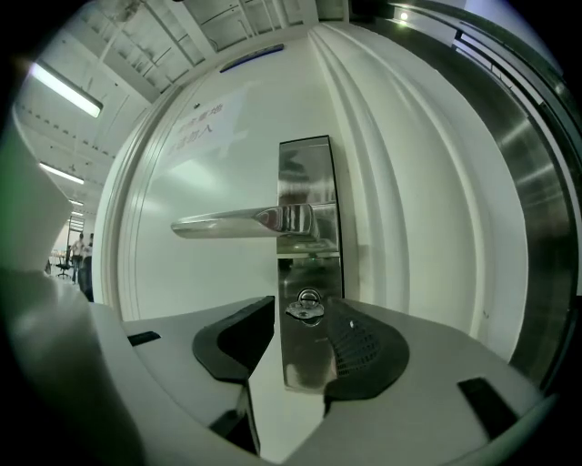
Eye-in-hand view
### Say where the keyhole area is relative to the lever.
Below the lever, on the same metal plate.

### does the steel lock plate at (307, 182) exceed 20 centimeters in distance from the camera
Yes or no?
no

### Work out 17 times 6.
17 times 6 is 102.

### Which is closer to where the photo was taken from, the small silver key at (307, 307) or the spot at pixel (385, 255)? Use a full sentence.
Of the small silver key at (307, 307) and the spot at pixel (385, 255), nearest the camera position is the spot at pixel (385, 255).

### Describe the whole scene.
A wide, fisheye view shows a pale door with a shiny metal lever handle and lock plate, and the two dark-tipped jaws of a gripper in front of it. Faint reddish writing is on the door, and to the left is a bright indoor space with ceiling lights and people in the background.

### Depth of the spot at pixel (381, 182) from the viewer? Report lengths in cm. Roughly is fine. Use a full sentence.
From where the picture was taken, the spot at pixel (381, 182) is about 10 centimeters away.

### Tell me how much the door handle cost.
I can't tell the handle's price from a photo.

